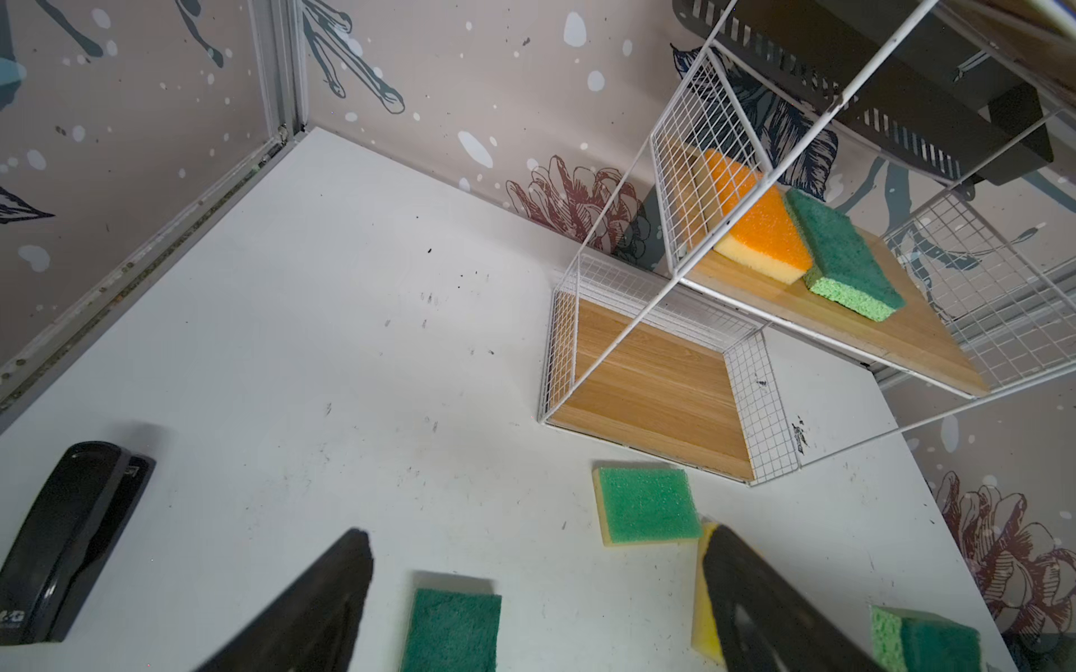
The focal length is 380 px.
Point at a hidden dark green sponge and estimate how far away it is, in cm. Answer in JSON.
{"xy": [454, 619], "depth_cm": 28.8}
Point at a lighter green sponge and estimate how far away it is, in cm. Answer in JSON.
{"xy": [921, 642], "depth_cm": 21.2}
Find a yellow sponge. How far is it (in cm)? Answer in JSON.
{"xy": [764, 243], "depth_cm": 26.8}
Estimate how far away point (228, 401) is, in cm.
32.7
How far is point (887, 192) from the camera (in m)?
0.578
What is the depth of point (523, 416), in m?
0.427
